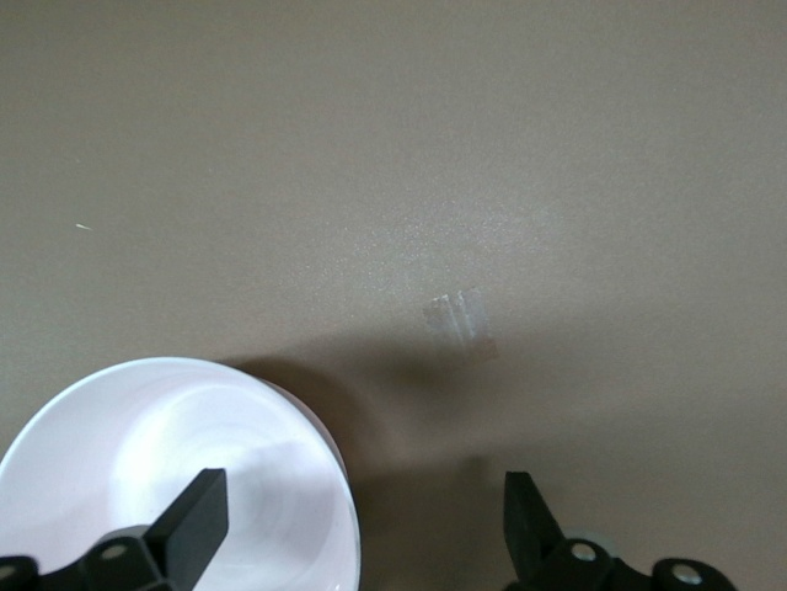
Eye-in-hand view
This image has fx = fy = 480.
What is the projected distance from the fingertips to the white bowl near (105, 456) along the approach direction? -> 1.7 centimeters more.
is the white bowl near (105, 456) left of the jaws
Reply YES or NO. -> YES
